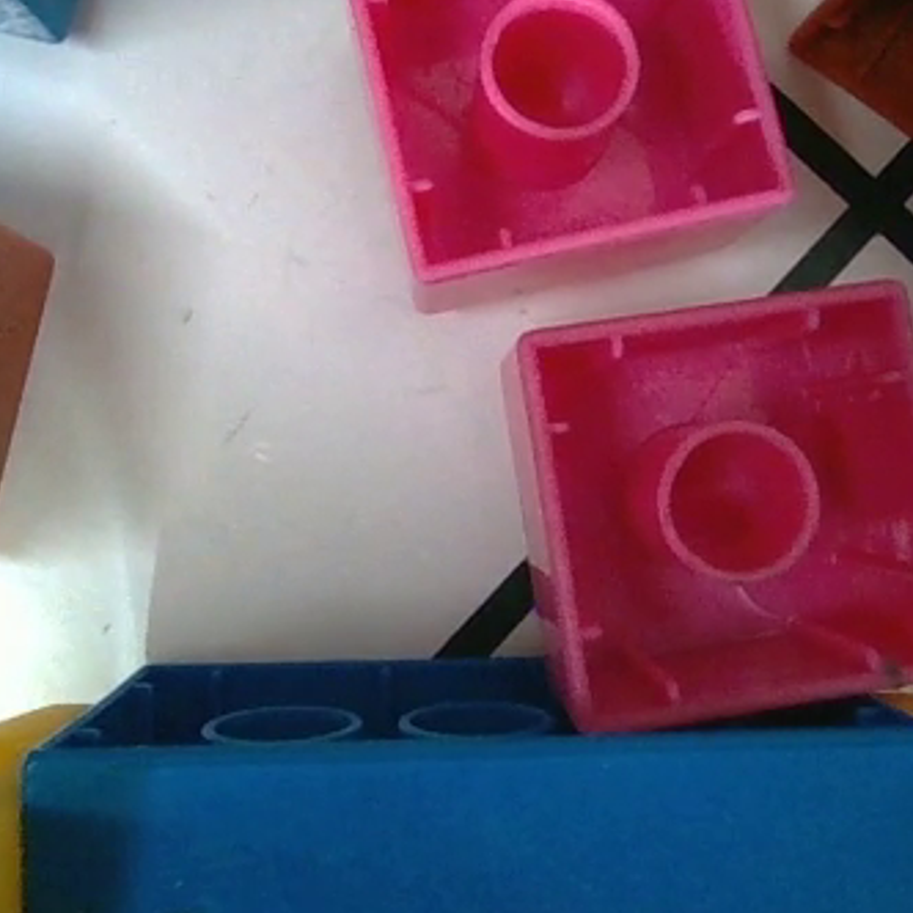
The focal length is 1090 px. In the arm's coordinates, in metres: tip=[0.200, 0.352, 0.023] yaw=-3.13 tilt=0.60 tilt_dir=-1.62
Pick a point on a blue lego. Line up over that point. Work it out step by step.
Blue lego: at (386, 837)
Spot straight below the gripper: (479, 769)
Error right in the picture ≈ -0.008 m
Error up in the picture ≈ 0.000 m
Picture right, in the arm's axes = (cos(yaw), sin(yaw)) = (cos(-3.13), sin(-3.13)) = (-1.000, -0.012)
Picture up, in the arm's axes = (-sin(yaw), cos(yaw)) = (0.012, -1.000)
Move = error right · picture right + error up · picture up = -0.008 · (-1.000, -0.012) + 0.000 · (0.012, -1.000) = (0.008, 0.000) m
Target = tip + move = (0.200, 0.352) + (0.008, 0.000) = (0.208, 0.352) m
Length of the move = √(0.008² + 0.000²) = 0.008 m
Lined up before the move (within 0.02 m)? 0.008 < 0.02, so yes
